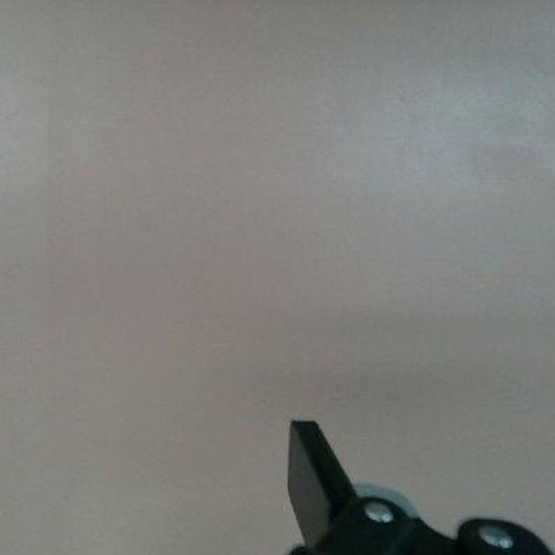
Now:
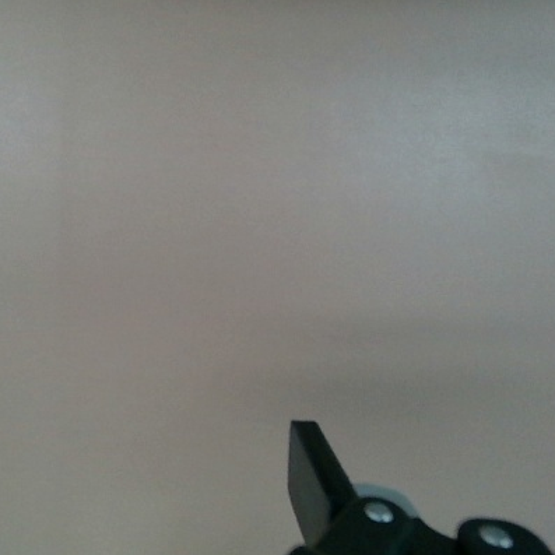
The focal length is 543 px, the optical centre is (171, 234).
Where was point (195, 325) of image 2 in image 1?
[185, 321]
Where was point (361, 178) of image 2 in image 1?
[350, 172]
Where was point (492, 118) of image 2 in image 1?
[481, 110]
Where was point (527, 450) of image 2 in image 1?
[518, 441]
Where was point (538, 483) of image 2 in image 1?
[530, 473]
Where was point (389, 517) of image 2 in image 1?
on the gripper
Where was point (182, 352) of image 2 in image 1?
[173, 349]
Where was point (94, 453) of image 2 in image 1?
[86, 451]
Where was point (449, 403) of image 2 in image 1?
[440, 395]
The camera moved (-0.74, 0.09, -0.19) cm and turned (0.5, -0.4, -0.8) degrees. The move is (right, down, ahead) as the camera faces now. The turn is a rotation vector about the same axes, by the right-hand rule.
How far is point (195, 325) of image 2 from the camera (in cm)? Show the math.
In image 1: (185, 321)
Lens distortion: small
Corrected for the turn = (185, 321) rotated by (-0.5, 0.4, 0.8) degrees = (188, 326)
Disparity in x = 188 - 195 = -7 px, too small to triangulate
Estimated depth ≈ 60.1 cm
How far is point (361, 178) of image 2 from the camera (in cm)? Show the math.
In image 1: (350, 172)
Lens distortion: small
Corrected for the turn = (350, 172) rotated by (-0.5, 0.4, 0.8) degrees = (355, 179)
Disparity in x = 355 - 361 = -6 px, too small to triangulate
Estimated depth ≈ 59.5 cm
